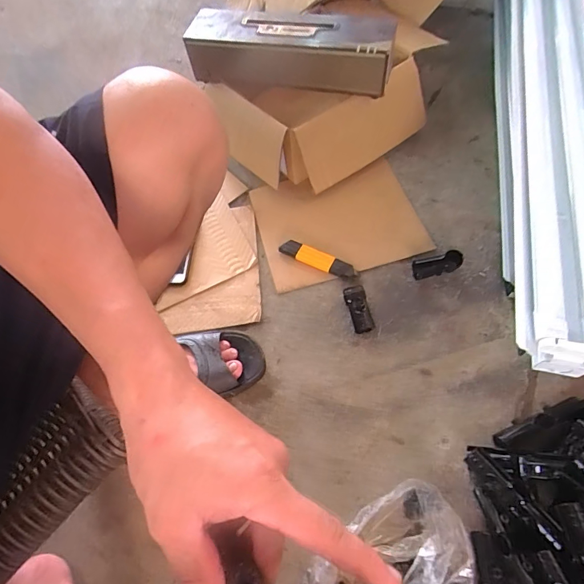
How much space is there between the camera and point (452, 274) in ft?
2.298

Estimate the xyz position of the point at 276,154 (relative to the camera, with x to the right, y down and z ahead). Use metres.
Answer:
(-0.028, -0.257, 0.729)

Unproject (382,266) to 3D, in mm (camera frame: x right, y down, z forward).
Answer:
(167, -46, 714)

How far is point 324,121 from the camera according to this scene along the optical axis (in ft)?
2.650

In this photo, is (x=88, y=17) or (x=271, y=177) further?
(x=88, y=17)

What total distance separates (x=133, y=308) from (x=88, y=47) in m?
1.465

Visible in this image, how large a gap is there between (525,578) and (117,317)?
544mm

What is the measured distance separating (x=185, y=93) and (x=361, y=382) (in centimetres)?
47.0

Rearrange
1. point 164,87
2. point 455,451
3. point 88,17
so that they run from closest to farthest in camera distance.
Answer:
point 164,87
point 455,451
point 88,17

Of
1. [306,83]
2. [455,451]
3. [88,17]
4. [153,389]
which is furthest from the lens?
[88,17]

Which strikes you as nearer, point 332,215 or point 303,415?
point 303,415

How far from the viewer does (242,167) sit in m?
0.822

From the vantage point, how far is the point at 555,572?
44.9 cm

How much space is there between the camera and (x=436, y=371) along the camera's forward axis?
0.624 m

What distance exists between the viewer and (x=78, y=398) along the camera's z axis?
42.5cm

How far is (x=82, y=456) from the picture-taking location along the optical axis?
0.394 metres

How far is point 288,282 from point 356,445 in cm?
29.7

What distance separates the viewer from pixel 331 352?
0.647 m

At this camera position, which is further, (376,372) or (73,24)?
(73,24)

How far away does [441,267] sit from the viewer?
68.3 centimetres

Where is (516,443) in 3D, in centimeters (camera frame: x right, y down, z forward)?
(30.8, 20.8, 53.4)

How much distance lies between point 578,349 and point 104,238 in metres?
0.471

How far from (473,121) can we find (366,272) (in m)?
0.504
